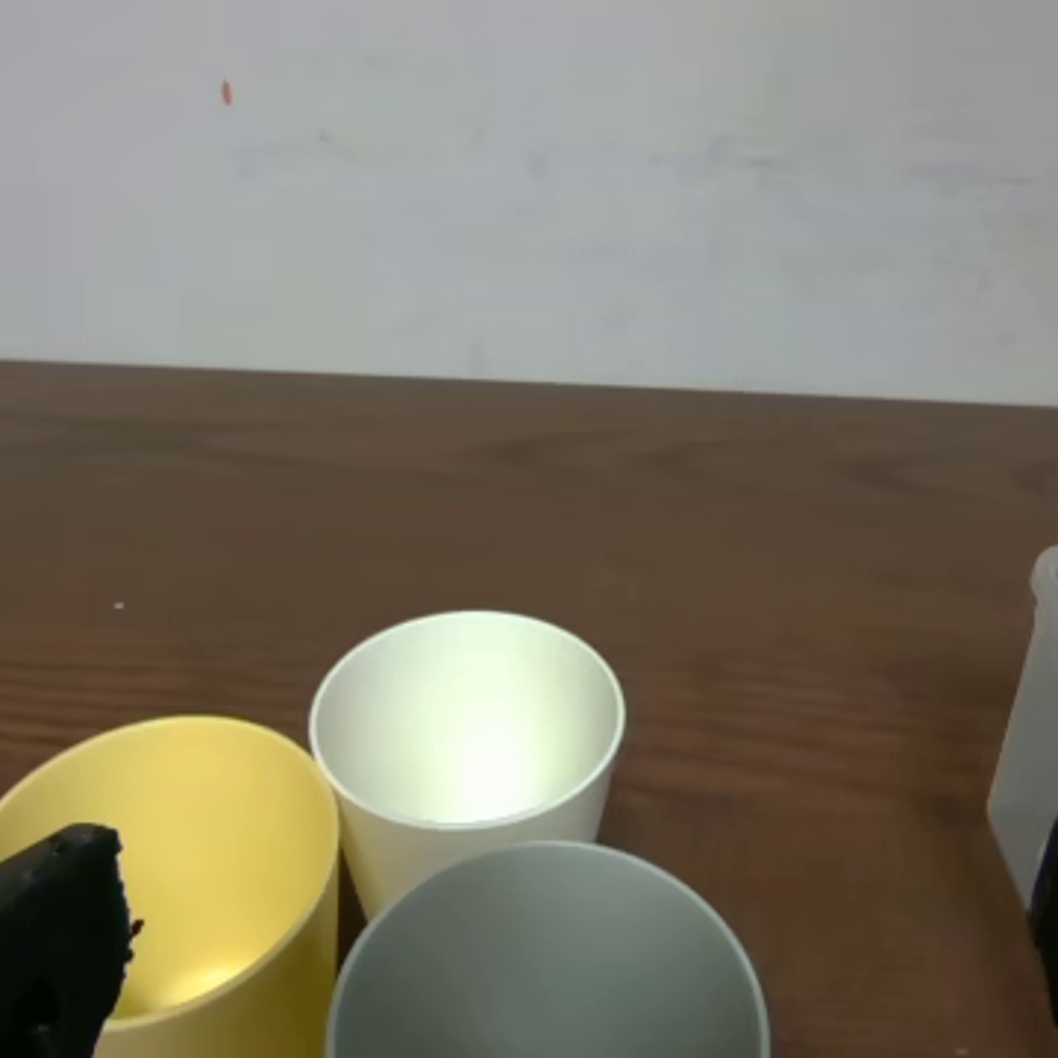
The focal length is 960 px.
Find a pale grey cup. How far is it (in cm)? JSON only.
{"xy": [551, 953], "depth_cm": 20.7}
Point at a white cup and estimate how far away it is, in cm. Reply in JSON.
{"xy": [468, 721], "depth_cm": 27.4}
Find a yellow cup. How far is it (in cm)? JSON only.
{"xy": [213, 794], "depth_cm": 23.0}
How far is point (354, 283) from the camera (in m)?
0.57
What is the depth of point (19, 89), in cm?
51.9
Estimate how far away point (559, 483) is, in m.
0.50
